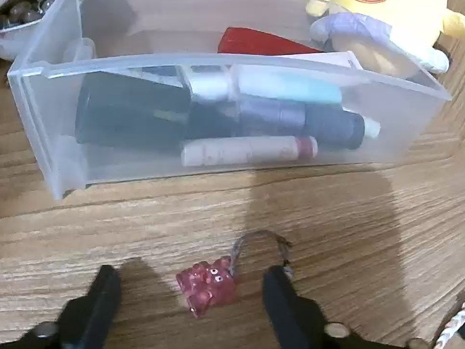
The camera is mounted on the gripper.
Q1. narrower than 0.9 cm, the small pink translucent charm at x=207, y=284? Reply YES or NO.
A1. NO

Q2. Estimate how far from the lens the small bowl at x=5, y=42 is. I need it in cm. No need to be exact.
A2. 19 cm

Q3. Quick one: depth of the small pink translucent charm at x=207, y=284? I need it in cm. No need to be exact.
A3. 12 cm

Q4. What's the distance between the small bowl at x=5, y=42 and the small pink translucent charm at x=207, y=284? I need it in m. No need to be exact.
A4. 0.24 m

